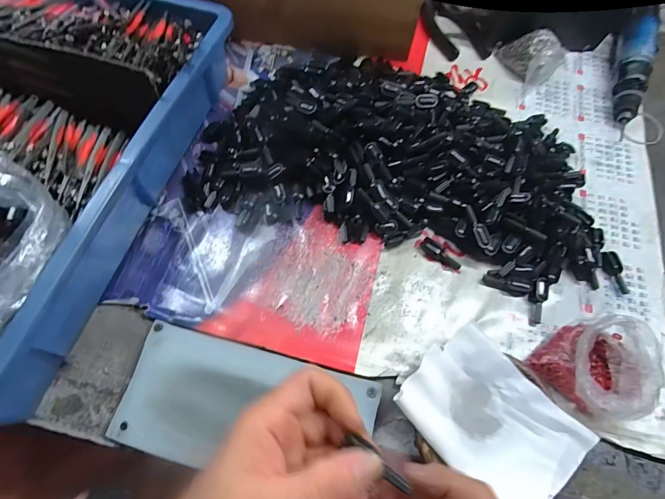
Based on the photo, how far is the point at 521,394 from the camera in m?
0.296

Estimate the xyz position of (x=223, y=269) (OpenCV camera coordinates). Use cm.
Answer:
(-10.3, 1.9, 35.1)

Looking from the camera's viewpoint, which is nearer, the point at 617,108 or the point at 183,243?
the point at 183,243

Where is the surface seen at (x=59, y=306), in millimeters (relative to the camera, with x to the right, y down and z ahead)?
(-202, 42, 273)

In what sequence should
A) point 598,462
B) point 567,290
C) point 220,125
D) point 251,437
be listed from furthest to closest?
point 220,125 → point 567,290 → point 598,462 → point 251,437

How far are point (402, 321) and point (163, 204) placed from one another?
26.4 cm

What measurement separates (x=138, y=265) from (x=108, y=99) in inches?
6.66

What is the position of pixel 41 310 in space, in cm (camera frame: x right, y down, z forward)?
(-19.8, 4.1, 25.3)

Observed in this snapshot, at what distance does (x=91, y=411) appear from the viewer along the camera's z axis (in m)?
0.295

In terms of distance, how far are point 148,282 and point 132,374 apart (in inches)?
3.20

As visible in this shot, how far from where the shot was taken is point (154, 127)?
1.054ft

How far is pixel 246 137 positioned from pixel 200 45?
0.095 meters

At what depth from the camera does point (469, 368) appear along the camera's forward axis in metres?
0.306

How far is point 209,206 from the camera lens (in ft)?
1.231

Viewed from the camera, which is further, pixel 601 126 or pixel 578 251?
pixel 601 126

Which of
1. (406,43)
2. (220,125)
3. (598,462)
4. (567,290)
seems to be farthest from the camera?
(406,43)

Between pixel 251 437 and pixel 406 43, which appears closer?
pixel 251 437

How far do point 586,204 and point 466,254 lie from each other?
155mm

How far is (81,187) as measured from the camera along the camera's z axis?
1.076 ft

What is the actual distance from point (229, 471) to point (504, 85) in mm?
511

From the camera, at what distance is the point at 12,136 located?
13.05 inches

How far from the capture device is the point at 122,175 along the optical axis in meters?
0.298

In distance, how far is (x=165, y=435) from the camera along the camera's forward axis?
28.3 centimetres
